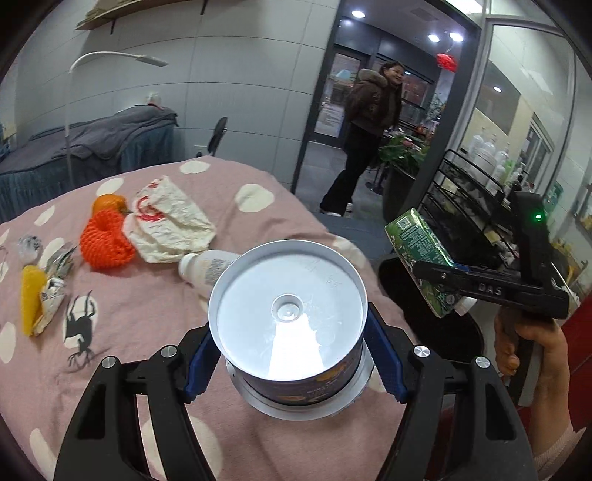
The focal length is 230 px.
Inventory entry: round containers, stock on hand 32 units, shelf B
**Question:** closer to camera: the pink dotted cloth seen at (155, 315) or the crumpled white bag seen at (170, 221)?
**Answer:** pink dotted cloth

**Question:** What's the camera depth reading for the carton seen at (422, 255), in millimeters? Digits only.
**Answer:** 219

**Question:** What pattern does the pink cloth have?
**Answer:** The pink cloth has large white polka dots.

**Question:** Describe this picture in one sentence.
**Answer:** A black gripper holds a round container with a white top in a room with assorted small items laid out, while another gripper holds a green box and a person stands in the background.

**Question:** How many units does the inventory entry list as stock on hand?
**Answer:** 32 units

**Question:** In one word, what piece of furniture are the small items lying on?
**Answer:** Table

**Question:** What's the difference between how far the orange fruit seen at (109, 202) is and how far the round can seen at (288, 315) is from the camera, in millimeters? Digits only.
**Answer:** 165

